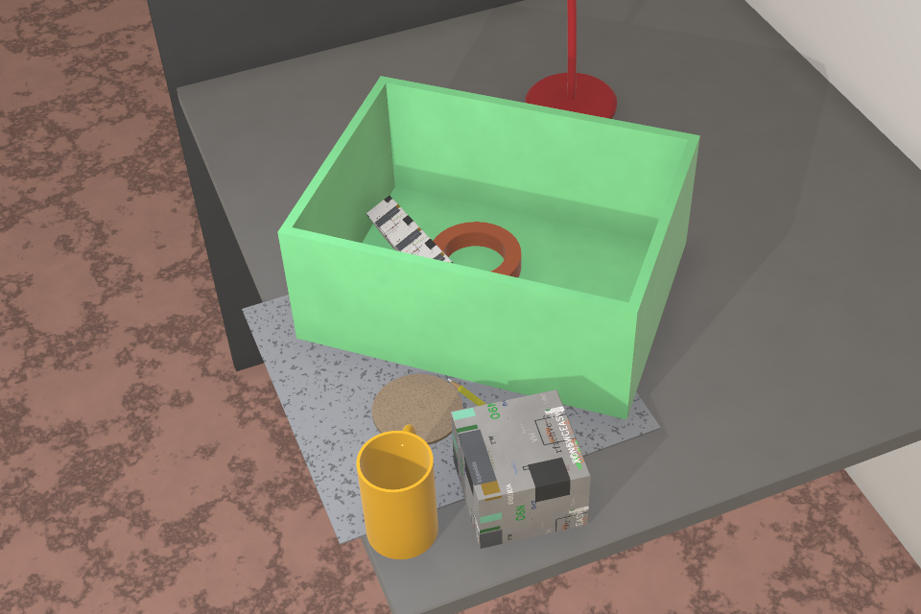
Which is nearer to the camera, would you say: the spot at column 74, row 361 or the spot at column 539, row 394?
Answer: spot at column 539, row 394
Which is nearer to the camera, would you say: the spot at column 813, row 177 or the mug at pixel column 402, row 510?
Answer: mug at pixel column 402, row 510
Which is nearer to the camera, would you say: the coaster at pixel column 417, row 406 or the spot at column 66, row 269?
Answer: coaster at pixel column 417, row 406
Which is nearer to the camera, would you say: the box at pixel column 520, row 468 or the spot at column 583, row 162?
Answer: box at pixel column 520, row 468
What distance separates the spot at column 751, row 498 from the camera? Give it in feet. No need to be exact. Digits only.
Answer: 4
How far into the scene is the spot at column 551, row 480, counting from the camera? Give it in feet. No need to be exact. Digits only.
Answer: 4
